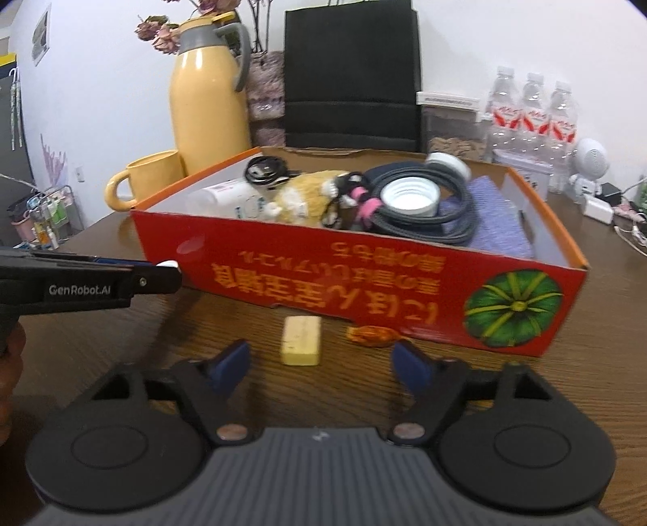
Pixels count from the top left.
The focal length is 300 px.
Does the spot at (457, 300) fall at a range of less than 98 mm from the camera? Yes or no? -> No
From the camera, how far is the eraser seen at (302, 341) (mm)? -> 172
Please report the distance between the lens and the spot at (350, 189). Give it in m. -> 0.219
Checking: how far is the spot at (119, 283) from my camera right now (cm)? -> 11.9
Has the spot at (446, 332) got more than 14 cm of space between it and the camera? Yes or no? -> Yes
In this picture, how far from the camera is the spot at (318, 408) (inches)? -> 5.8
